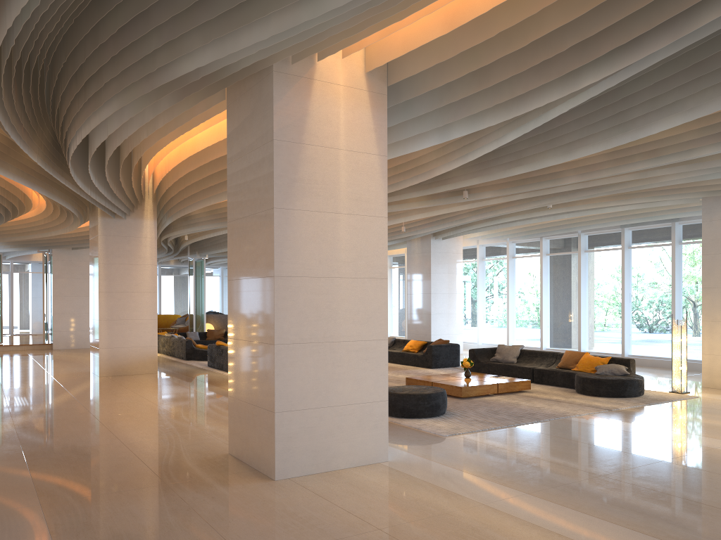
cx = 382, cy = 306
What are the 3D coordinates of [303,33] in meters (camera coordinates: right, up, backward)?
(-0.61, 2.11, -4.83)

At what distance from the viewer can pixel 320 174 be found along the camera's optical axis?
235 inches

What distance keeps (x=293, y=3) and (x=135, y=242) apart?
439 inches

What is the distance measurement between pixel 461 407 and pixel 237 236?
4685 mm

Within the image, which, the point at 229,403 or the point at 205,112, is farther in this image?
the point at 205,112

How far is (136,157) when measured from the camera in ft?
32.3

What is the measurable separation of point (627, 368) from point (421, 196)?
4.96 m

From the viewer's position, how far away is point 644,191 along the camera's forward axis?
11.6 metres

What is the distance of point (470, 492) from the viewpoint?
535 centimetres

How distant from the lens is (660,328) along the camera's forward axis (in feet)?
50.5

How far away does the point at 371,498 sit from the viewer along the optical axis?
520 cm

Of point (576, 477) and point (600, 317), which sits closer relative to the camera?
point (576, 477)

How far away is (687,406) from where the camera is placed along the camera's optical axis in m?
9.69

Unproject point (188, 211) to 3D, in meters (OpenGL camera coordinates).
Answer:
(-4.04, 1.98, -13.03)

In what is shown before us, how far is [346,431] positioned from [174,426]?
3215mm

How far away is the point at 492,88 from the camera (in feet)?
20.4

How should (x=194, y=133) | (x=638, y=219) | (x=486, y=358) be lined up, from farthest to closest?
1. (x=638, y=219)
2. (x=486, y=358)
3. (x=194, y=133)

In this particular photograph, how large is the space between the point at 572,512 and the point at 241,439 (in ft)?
11.0

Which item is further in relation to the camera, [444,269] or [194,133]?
[444,269]

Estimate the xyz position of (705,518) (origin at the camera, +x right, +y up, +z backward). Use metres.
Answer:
(2.43, -1.60, -4.69)

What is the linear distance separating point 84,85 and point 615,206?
10.3 m

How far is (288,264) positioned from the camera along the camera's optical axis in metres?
5.78

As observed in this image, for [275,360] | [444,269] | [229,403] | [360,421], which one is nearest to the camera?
[275,360]
